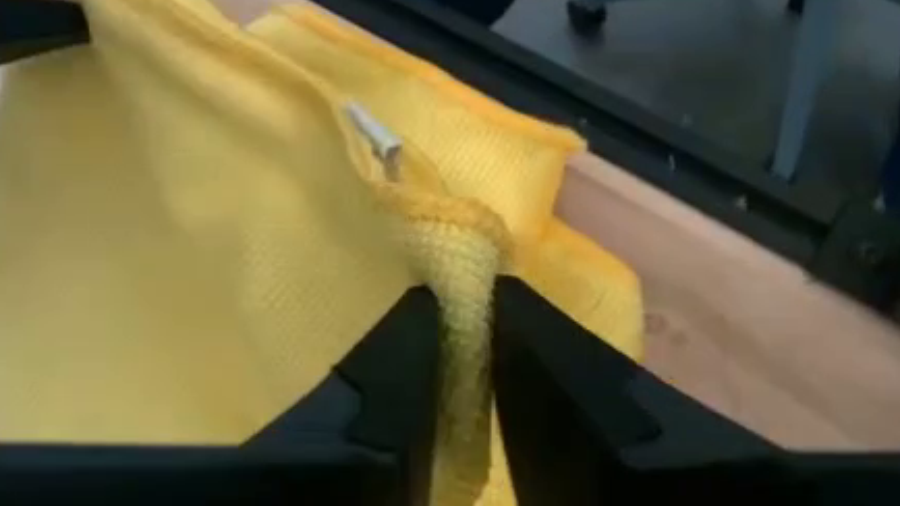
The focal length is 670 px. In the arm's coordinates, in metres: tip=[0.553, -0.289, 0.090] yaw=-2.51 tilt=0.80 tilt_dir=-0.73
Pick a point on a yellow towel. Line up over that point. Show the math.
Yellow towel: pixel (185, 239)
Going straight down, the gripper lands at: (471, 312)
Gap right in the picture ≈ -0.068 m
Gap up in the picture ≈ 0.026 m
Picture right, in the arm's axes = (cos(yaw), sin(yaw)) = (cos(-2.51), sin(-2.51)) = (-0.807, -0.590)
Picture up, in the arm's axes = (-sin(yaw), cos(yaw)) = (0.590, -0.807)
Move = gap right × picture right + gap up × picture up = -0.068 × (-0.807, -0.590) + 0.026 × (0.590, -0.807) = (0.070, 0.019) m
Target = tip + move = (0.553, -0.289) + (0.070, 0.019) = (0.623, -0.270) m
Distance to move = √(0.070² + 0.019²) = 0.073 m
Lined up before the move (within 0.02 m)? 0.073 ≥ 0.02, so no
